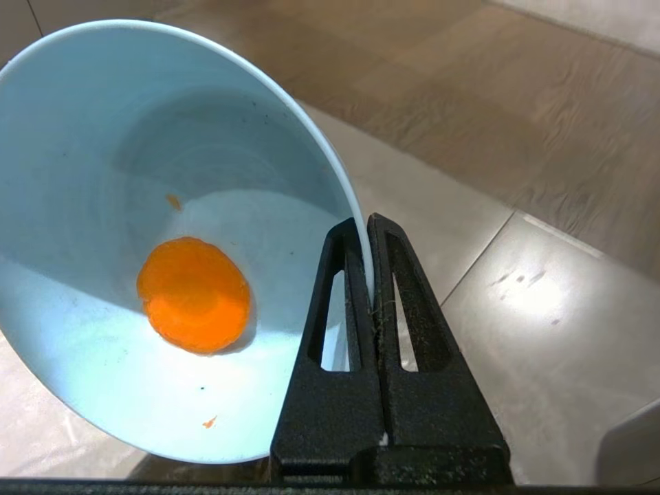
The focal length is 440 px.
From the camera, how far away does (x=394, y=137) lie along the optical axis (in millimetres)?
1097

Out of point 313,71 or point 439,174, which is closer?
point 439,174

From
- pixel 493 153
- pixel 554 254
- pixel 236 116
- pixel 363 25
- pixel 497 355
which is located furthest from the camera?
pixel 363 25

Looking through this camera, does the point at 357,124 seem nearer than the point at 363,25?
Yes

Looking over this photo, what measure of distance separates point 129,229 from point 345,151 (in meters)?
0.860

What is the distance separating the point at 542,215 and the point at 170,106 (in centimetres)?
95.0

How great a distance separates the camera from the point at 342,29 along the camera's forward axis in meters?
1.551

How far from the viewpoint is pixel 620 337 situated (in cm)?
74.0

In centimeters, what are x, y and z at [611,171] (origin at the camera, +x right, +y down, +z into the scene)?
(70.8, -19.1, 111.2)

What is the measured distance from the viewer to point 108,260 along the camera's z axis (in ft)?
0.551

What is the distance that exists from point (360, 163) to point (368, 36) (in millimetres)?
761

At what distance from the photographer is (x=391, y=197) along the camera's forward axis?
36.51 inches

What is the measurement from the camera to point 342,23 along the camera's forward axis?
1595mm

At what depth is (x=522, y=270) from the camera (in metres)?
0.821

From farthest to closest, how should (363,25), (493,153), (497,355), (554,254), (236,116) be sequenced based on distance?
(363,25)
(493,153)
(554,254)
(497,355)
(236,116)

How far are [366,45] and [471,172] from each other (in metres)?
0.708

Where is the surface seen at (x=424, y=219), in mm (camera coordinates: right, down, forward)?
(188, -55, 891)

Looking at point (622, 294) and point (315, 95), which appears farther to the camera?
point (315, 95)

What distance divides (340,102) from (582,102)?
78.0cm

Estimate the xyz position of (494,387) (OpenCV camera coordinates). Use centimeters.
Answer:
(24.1, 20.5, 64.8)

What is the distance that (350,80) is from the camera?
1279 mm

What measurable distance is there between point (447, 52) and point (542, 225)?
33.90 inches

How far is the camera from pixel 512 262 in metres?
0.832
